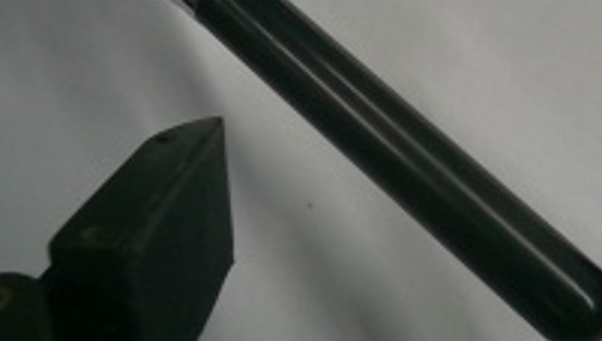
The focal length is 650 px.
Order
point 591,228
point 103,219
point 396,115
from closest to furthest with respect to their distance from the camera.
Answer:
point 103,219, point 396,115, point 591,228

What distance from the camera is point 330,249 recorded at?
146 mm

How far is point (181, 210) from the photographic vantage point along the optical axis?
3.14 inches

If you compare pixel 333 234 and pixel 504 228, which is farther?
pixel 333 234

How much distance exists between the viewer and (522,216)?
8.7 centimetres

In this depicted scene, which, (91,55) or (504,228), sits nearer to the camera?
(504,228)

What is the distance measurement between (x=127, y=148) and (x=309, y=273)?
50 millimetres

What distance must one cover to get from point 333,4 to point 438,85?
3.3 centimetres

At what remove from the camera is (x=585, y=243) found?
0.473 ft

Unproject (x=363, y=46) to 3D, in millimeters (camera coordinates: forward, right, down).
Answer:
(158, 16, -30)

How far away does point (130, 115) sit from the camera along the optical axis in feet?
0.510

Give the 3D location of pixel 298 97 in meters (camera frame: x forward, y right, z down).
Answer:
(0.098, 0.000, -0.011)

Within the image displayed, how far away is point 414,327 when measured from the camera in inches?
5.58

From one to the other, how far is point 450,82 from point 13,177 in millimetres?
102

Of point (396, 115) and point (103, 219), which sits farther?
point (396, 115)

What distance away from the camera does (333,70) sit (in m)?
0.096

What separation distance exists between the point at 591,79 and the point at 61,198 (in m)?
0.127

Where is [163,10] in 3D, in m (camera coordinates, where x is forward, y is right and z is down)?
(0.161, -0.033, -0.039)

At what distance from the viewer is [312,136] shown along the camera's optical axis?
0.500 feet

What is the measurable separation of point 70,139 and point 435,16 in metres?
0.091

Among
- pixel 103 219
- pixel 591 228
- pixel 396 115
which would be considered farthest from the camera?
pixel 591 228

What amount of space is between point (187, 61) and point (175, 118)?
1.4 cm

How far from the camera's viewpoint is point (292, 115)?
154mm
